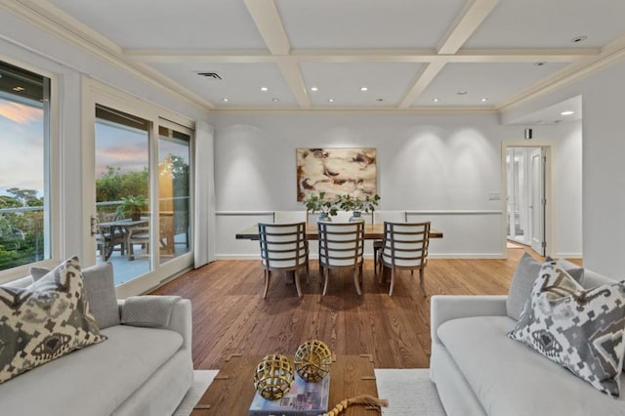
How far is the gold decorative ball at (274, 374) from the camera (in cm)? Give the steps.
Edge pixels: (274, 353), (274, 400)
Actual size ≈ 18.5 cm
Size in the image = 400 - 353 = 47 px
Focal length ≈ 340 px
Depth = focal length * actual size / size in the image = 340 * 18.5 / 47 = 133.8 cm
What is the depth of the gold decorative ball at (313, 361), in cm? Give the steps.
Edge pixels: (313, 339), (313, 382)
Actual size ≈ 18.8 cm
Size in the image = 382 - 339 = 43 px
Depth = focal length * actual size / size in the image = 340 * 18.8 / 43 = 148.7 cm
